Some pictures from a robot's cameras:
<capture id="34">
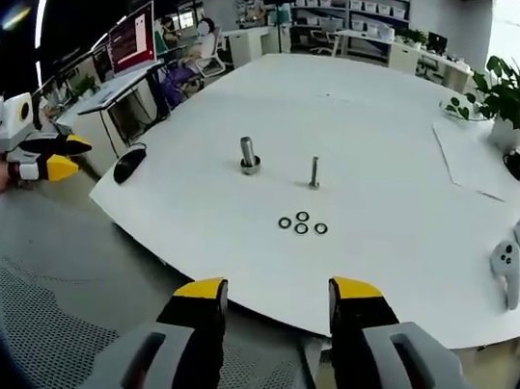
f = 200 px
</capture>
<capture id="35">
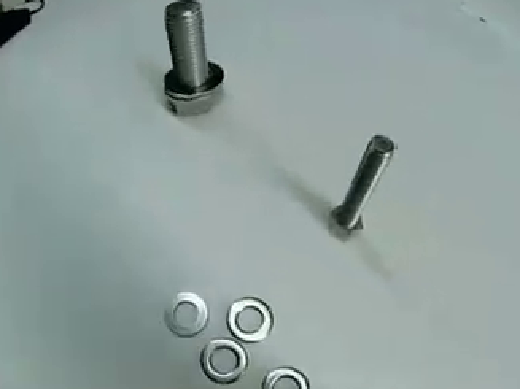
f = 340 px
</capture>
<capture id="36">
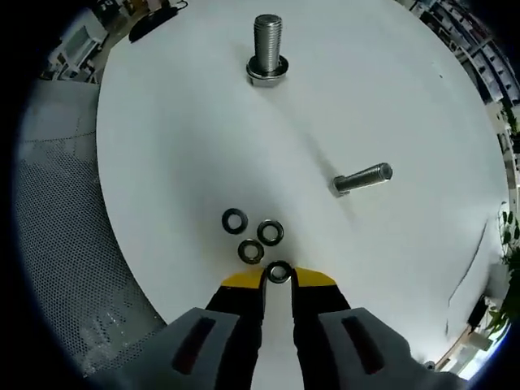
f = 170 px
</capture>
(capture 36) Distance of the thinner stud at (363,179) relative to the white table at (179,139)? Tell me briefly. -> I get 5.6 inches.
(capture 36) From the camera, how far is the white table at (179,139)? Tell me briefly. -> Its depth is about 5.0 inches.
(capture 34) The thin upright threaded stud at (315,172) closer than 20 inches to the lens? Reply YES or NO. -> YES
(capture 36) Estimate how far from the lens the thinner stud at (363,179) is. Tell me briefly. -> Around 3.5 inches.
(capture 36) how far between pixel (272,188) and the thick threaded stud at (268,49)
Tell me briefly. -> I'd say 4.2 inches.
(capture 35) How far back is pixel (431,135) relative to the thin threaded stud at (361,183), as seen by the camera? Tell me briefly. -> 2.7 inches, approximately.
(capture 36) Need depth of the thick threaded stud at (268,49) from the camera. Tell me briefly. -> 3.6 inches or so.
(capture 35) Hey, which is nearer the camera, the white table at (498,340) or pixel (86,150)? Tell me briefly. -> Pretty sure it's the white table at (498,340).
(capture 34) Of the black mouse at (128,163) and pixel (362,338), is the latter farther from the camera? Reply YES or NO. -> NO
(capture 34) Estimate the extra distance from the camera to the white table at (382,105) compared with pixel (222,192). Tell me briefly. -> Just about 5.5 inches.
